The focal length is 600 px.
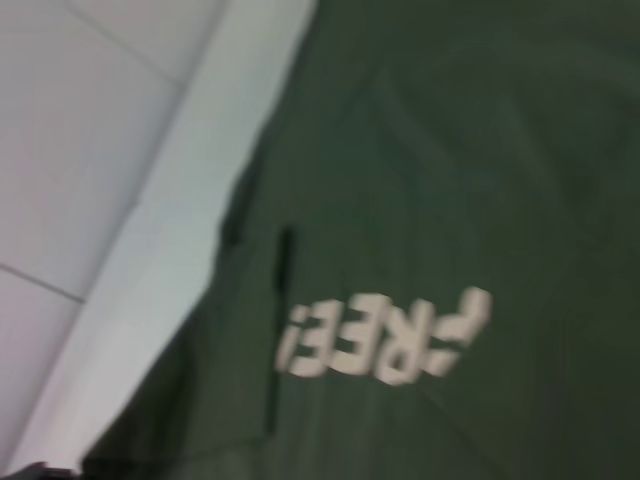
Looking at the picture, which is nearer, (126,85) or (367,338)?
(367,338)

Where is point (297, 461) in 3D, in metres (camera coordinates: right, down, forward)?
(-0.017, 0.134, 0.371)

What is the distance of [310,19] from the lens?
70.6 cm

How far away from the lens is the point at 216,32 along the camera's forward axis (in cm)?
103.8

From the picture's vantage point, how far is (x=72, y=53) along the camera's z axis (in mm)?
904

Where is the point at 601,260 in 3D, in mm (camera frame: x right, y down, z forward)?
(124, 8, 275)

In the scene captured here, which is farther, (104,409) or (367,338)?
(104,409)

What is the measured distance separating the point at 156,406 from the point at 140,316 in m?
0.208

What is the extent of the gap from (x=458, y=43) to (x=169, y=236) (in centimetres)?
43.2

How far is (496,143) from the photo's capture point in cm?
36.7

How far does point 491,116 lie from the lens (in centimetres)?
38.4

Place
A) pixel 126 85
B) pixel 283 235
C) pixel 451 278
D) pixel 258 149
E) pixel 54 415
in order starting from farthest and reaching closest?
pixel 126 85, pixel 54 415, pixel 258 149, pixel 283 235, pixel 451 278

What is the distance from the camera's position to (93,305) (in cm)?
84.1

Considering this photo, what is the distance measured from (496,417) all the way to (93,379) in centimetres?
55.6

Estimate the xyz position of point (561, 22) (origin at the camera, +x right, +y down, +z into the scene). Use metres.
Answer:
(0.146, -0.136, 0.379)

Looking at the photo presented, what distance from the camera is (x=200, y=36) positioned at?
1044 millimetres

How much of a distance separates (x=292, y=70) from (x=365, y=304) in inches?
14.49

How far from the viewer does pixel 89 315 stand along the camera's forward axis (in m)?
0.835

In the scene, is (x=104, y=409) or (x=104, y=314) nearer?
(x=104, y=409)

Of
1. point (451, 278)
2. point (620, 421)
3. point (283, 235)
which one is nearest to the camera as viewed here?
point (620, 421)

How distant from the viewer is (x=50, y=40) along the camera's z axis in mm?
885

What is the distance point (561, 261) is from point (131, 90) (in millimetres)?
827

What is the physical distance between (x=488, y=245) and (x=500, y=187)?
0.121ft
